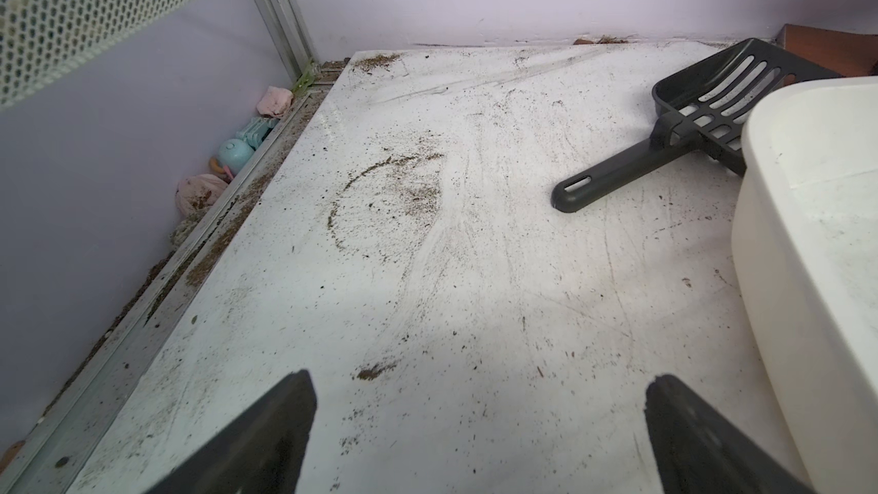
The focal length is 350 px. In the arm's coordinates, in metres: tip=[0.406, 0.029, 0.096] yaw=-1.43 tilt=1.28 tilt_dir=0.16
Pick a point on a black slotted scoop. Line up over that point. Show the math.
Black slotted scoop: at (706, 98)
Going straight down, the gripper lands at: (497, 465)
Offset right in the image ≈ 0.197 m
Offset up in the image ≈ 0.249 m
Image right, in the arm's axes = (cos(yaw), sin(yaw)) = (cos(-1.43), sin(-1.43)) = (0.140, -0.990)
Image up, in the arm's axes = (-sin(yaw), cos(yaw)) = (0.990, 0.140)
Move = offset right × image right + offset up × image up = 0.197 × (0.140, -0.990) + 0.249 × (0.990, 0.140) = (0.274, -0.160) m
New position = tip + move = (0.406, 0.029) + (0.274, -0.160) = (0.680, -0.131) m
Length of the move = √(0.274² + (-0.160)²) = 0.317 m
Already lined up (within 0.02 m)? 0.317 ≥ 0.02, so no
